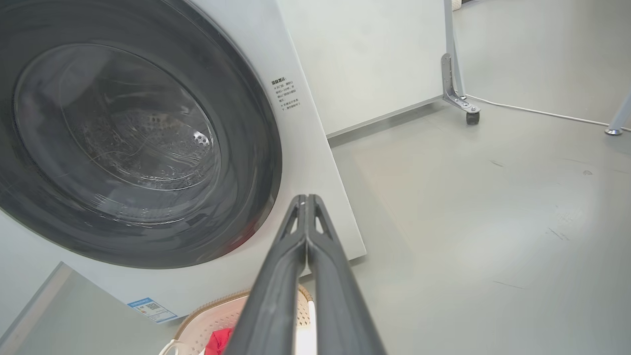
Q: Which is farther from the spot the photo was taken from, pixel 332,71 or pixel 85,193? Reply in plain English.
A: Pixel 332,71, by depth.
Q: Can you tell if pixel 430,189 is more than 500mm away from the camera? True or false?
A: True.
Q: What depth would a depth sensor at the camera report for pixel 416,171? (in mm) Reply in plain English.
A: Estimated at 777mm.
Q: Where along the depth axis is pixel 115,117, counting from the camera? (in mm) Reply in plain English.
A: 388mm.
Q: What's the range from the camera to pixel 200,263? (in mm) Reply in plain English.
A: About 468mm from the camera.
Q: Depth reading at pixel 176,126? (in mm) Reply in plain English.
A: About 403mm from the camera.
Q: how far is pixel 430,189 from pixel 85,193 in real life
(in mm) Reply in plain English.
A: approx 781mm
